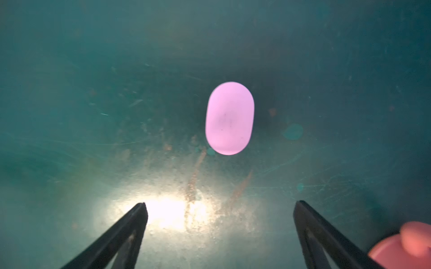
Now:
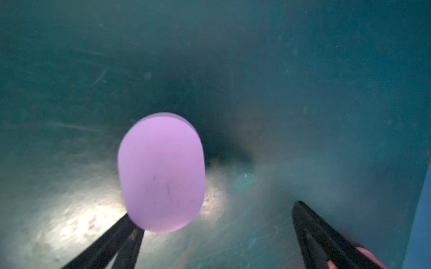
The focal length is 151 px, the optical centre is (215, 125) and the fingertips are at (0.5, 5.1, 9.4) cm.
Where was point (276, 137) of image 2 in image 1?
[322, 100]
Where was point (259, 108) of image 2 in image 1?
[308, 76]
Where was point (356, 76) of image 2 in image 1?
[404, 52]
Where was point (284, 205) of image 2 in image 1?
[331, 161]
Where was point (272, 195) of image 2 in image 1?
[319, 148]
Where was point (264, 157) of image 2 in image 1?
[311, 114]
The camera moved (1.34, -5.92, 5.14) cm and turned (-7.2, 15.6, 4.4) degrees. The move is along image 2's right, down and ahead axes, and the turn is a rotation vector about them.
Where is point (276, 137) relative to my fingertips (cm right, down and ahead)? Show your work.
Match in image 1: (322, 100)
Lens distortion: small
Corrected for the turn = (322, 100) rotated by (7.2, -15.6, -4.4) degrees = (269, 79)
Disparity in y = 79 - 137 = -58 px
Pixels from centre = 79 - 125 = -46 px
Depth = (focal length * move down - pixels from centre * move ahead) / disparity = (151 * (-5.92) - (-46) * 5.14) / (-58) = (-893.92 - (-236.44)) / (-58) = -657.48 / (-58) = 11.3 cm
Right of the camera = (x - centre x) * depth / focal length = (276 - 215) * 11.3 / 151 = 4.6 cm
Down from the camera = (y - centre y) * depth / focal length = (137 - 125) * 11.3 / 151 = 0.9 cm
From the fingertips = (right, down, depth) - fingertips = (4.6, 0.9, 11.3) - (0.5, 5.1, 9.4) = (4.1, -4.2, 1.9) cm
Between the fingers? no
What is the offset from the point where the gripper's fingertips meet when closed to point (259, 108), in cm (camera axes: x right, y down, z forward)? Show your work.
Match in image 1: (308, 76)
Lens distortion: small
Corrected for the turn = (308, 76) rotated by (7.2, -15.6, -4.4) degrees = (257, 56)
Disparity in y = 56 - 108 = -52 px
Pixels from centre = 56 - 125 = -69 px
Depth = (focal length * move down - pixels from centre * move ahead) / disparity = (151 * (-5.92) - (-69) * 5.14) / (-52) = (-893.92 - (-354.66)) / (-52) = -539.26 / (-52) = 10.4 cm
Right of the camera = (x - centre x) * depth / focal length = (259 - 215) * 10.4 / 151 = 3.0 cm
Down from the camera = (y - centre y) * depth / focal length = (108 - 125) * 10.4 / 151 = -1.2 cm
From the fingertips = (right, down, depth) - fingertips = (3.0, -1.2, 10.4) - (0.5, 5.1, 9.4) = (2.5, -6.3, 1.0) cm
Between the fingers? no
